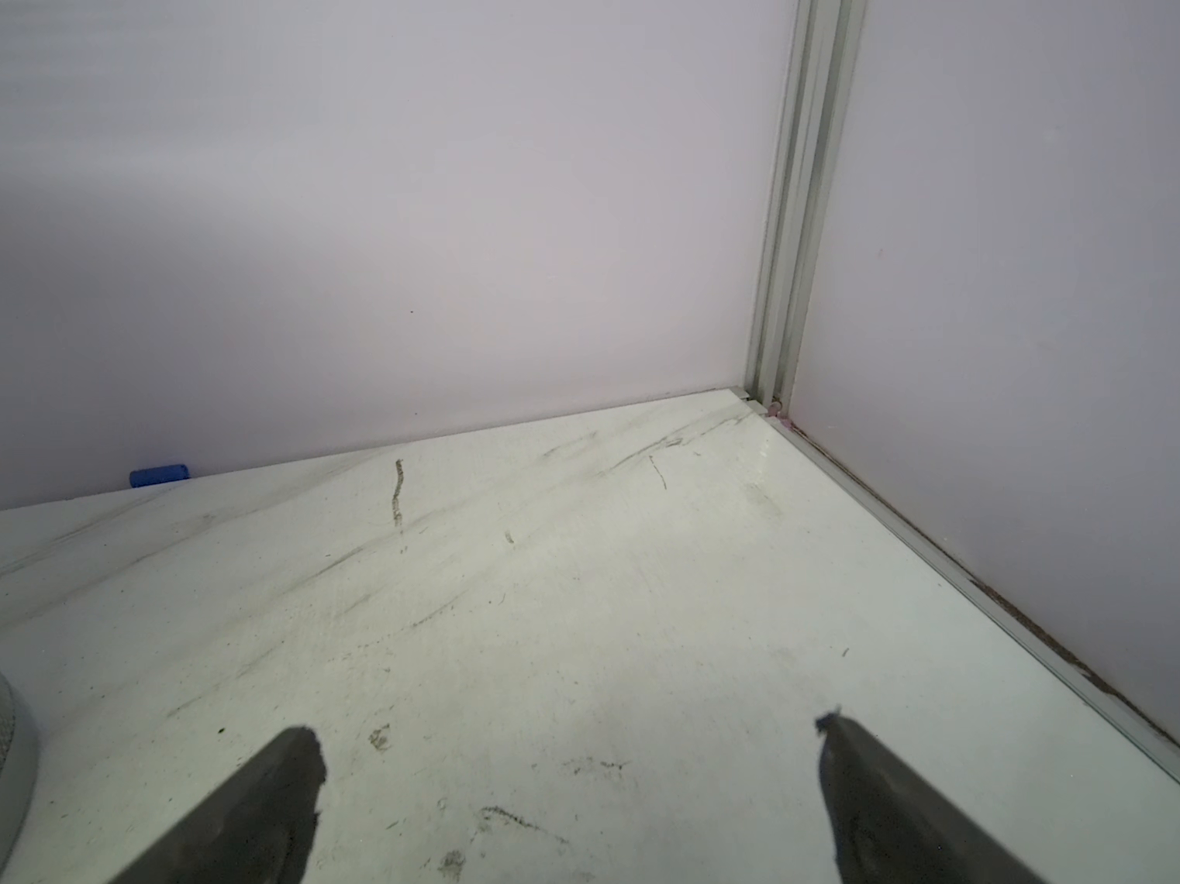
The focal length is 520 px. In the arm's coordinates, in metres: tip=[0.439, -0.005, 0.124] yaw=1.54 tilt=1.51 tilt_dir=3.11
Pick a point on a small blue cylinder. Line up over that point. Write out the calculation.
Small blue cylinder: at (170, 472)
Going straight down, the gripper lands: below the picture
Offset right in the picture ≈ -0.297 m
Offset up in the picture ≈ 0.281 m
Picture right, in the arm's axes = (cos(yaw), sin(yaw)) = (cos(1.54), sin(1.54)) = (0.031, 1.000)
Picture up, in the arm's axes = (-sin(yaw), cos(yaw)) = (-1.000, 0.031)
Move = offset right × picture right + offset up × picture up = -0.297 × (0.031, 1.000) + 0.281 × (-1.000, 0.031) = (-0.290, -0.288) m
New position = tip + move = (0.439, -0.005) + (-0.290, -0.288) = (0.149, -0.293) m
Length of the move = √((-0.290)² + (-0.288)²) = 0.409 m
Lined up before the move (within 0.02 m)? 0.409 ≥ 0.02, so no
